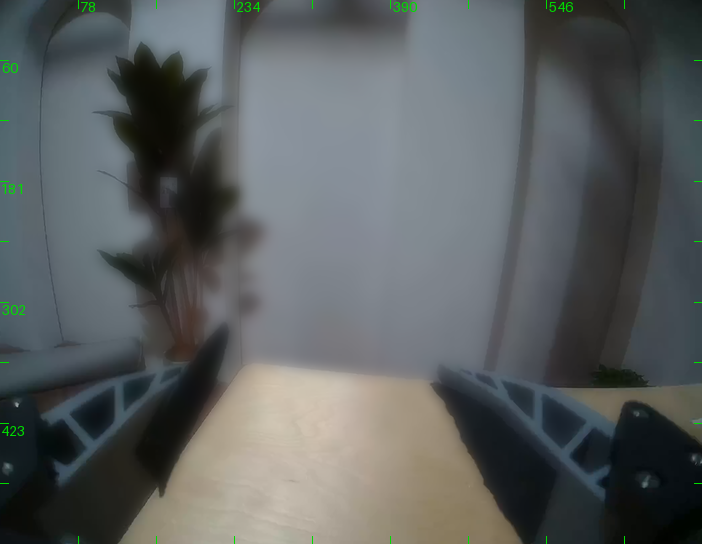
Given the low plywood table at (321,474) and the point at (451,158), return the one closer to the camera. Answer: Pretty sure it's the low plywood table at (321,474).
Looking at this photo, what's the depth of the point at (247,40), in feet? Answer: The depth is 4.7 ft.
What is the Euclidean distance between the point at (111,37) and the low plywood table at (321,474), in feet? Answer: They're about 7.3 ft apart.
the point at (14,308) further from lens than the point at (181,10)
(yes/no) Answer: yes
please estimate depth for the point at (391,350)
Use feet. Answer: The point at (391,350) sits about 5.2 ft away.
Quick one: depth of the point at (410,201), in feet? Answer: 4.6 ft, roughly.
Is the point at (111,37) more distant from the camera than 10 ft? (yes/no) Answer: no
